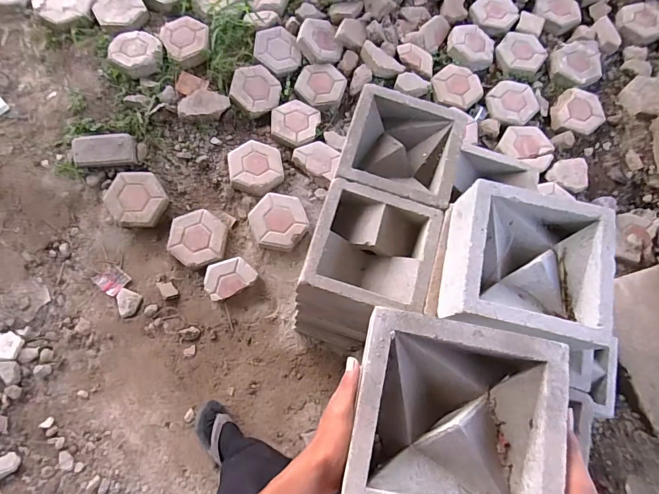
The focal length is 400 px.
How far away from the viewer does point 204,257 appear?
1.375 metres

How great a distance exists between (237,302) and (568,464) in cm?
114.9

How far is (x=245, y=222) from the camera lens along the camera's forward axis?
1.443 meters

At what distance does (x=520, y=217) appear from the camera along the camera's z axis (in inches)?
24.01

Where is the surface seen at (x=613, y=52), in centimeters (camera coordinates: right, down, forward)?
(119.6, -82.1, 176.0)

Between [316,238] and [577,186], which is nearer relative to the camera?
[316,238]

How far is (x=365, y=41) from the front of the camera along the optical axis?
168.2cm

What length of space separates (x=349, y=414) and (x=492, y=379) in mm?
167

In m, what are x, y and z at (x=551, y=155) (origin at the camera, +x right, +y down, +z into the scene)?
(0.870, -0.360, 1.625)

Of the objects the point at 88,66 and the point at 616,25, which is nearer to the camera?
the point at 88,66

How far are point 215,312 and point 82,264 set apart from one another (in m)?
0.505

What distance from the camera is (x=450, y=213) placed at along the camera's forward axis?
678 mm

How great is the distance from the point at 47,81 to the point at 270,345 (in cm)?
134.9

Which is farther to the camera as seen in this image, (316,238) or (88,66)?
(88,66)

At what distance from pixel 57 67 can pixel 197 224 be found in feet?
2.948

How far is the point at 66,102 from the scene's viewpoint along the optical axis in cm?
145.2

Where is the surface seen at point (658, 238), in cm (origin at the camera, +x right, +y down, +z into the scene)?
(123.6, -3.1, 158.5)

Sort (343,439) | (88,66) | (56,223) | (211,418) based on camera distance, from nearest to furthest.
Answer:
(343,439) < (211,418) < (56,223) < (88,66)

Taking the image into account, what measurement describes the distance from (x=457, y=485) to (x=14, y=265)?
4.991 ft

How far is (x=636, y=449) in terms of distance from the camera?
1302mm

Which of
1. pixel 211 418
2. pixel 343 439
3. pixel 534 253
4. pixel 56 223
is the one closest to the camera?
pixel 343 439

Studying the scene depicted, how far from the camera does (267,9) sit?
1.678 meters

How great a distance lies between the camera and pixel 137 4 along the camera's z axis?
5.304 ft
